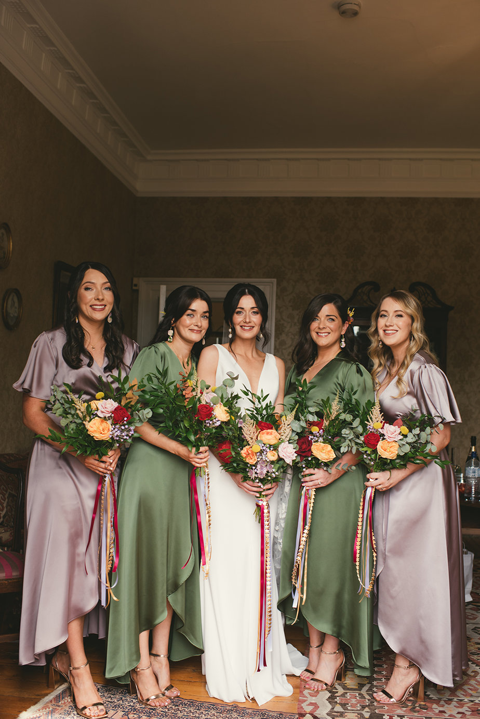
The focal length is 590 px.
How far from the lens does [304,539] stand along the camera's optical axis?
9.29ft

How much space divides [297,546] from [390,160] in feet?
16.5

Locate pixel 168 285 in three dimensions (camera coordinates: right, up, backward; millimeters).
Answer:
(-841, 859, -6914)

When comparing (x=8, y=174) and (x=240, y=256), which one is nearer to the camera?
(x=8, y=174)

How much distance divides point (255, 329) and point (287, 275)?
371 centimetres

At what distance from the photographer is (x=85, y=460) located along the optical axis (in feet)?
8.60

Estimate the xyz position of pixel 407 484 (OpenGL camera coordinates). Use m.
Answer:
(0.80, -0.60, -2.83)

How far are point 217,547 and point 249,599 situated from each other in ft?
0.93

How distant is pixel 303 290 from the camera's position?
666cm

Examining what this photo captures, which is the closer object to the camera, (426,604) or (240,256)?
(426,604)

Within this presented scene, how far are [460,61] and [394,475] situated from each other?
144 inches

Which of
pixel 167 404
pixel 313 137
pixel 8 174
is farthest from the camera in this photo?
pixel 313 137

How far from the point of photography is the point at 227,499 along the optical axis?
2.88m

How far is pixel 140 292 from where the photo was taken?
6.97 m

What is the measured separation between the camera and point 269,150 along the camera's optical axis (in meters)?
6.64

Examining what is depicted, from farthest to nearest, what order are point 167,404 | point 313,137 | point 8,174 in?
point 313,137 > point 8,174 > point 167,404

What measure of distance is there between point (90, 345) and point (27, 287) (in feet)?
6.63

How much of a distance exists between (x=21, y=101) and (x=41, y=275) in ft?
4.21

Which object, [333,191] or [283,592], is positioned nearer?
[283,592]

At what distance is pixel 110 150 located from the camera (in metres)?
6.05

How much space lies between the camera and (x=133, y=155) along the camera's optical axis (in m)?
6.69

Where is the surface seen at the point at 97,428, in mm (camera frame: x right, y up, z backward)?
(-593, -289, -2463)

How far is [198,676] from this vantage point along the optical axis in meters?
2.96
